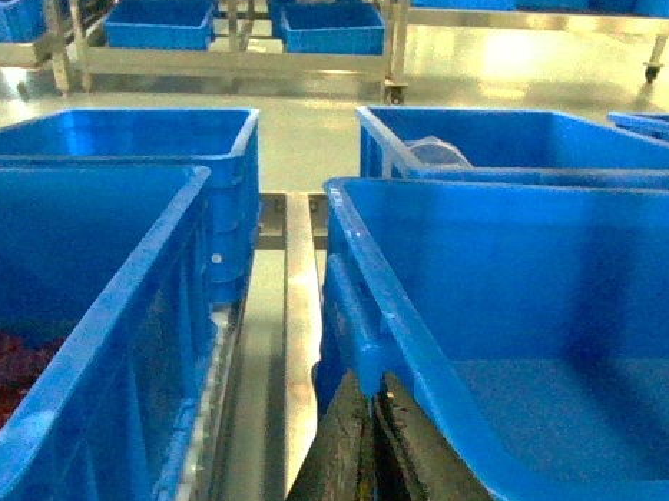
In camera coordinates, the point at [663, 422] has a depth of 460 millimetres.
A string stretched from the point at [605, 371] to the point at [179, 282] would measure 379 millimetres.
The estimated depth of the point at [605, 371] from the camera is 519 millimetres.
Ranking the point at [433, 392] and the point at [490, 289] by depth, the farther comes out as the point at [490, 289].
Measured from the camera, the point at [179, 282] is 412 millimetres away.
